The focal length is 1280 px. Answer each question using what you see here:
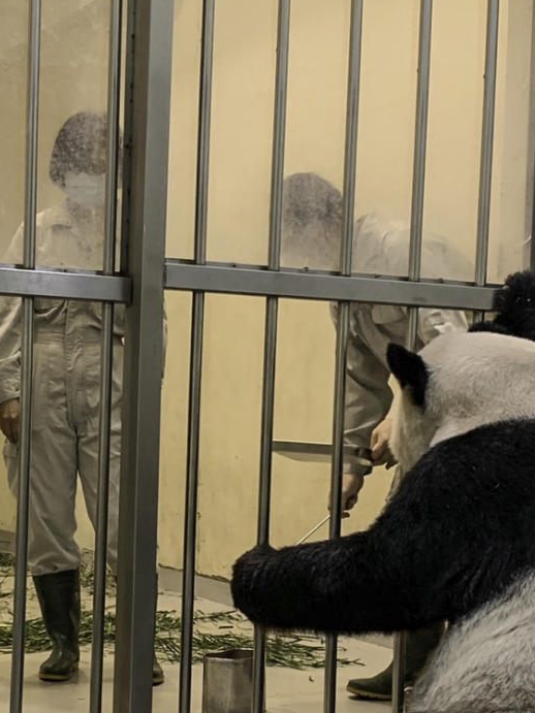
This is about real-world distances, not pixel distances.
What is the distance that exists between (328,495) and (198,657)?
1.05 meters

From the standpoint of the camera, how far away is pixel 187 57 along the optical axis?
140 inches

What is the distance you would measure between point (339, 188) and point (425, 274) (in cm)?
38

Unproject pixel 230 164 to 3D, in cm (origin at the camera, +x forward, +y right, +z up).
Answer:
(363, -10, 54)

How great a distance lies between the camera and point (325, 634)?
308 cm

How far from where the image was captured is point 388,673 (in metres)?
4.38

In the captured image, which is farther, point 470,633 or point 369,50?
point 369,50

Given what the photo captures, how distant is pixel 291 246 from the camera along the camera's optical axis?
3681 mm

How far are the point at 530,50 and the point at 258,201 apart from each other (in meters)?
1.05

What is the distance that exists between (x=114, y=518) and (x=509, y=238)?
4.90 feet

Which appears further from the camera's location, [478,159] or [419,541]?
[478,159]

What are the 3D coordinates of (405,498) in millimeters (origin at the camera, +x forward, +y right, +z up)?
(2981, 320, -332)

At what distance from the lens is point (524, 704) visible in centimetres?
284

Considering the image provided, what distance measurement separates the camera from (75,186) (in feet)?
11.4

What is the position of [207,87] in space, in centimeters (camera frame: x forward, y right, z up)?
(355, -17, 73)

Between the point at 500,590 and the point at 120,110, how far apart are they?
1.63 m

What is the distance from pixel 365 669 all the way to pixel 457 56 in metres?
2.18

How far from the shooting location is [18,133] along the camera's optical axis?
3.39 m

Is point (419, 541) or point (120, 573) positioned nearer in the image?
point (419, 541)

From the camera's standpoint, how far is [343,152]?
3751mm

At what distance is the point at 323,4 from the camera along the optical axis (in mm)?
3724
